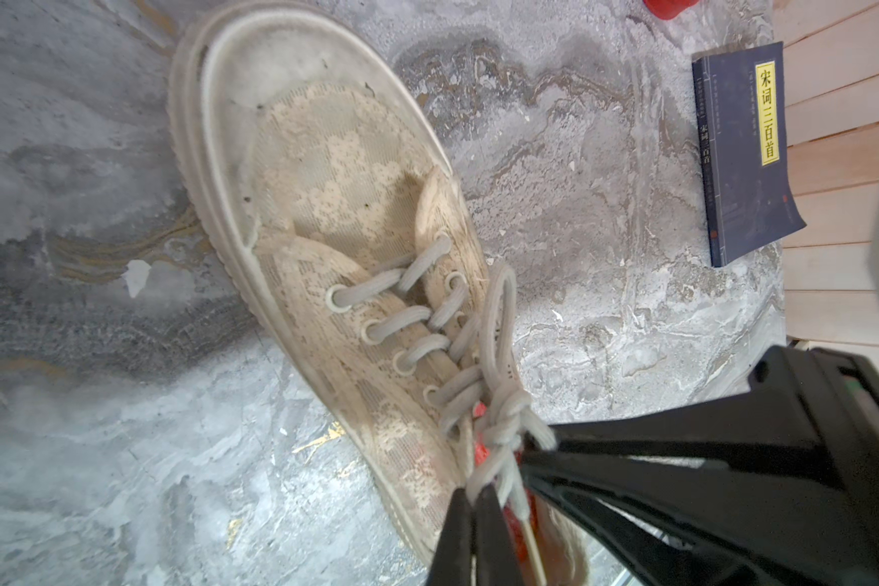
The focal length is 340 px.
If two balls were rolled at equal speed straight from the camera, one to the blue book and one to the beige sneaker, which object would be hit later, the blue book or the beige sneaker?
The blue book

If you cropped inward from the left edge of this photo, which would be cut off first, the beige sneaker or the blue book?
The beige sneaker

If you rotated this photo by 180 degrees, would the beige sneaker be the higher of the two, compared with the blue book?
Yes

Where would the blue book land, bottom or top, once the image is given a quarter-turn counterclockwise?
Top

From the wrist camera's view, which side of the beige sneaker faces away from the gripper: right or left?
Left

